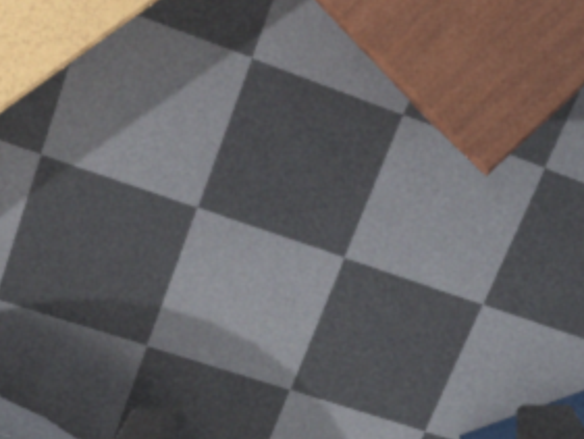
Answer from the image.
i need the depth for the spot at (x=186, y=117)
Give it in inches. about 7.6 inches
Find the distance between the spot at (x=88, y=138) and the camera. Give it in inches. about 7.6 inches
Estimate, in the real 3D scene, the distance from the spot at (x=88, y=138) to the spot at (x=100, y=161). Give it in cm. about 0.6 centimeters
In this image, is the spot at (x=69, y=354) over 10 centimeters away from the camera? yep
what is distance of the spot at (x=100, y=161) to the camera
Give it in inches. about 7.7 inches
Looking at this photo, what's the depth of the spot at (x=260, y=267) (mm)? about 204 millimeters
